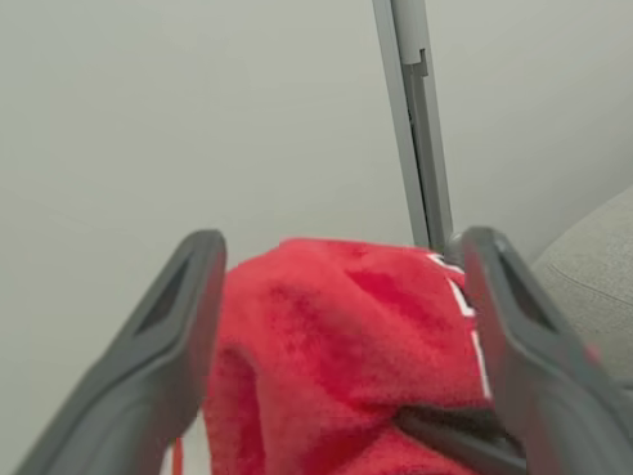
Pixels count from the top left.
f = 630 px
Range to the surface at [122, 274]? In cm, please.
63.5 cm.
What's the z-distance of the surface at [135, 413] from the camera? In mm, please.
79 mm.
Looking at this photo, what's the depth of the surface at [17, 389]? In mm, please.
610 mm.
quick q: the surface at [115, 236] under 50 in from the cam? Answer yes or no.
Yes.
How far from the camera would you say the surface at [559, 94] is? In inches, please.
36.0 in.
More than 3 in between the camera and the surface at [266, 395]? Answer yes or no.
Yes.
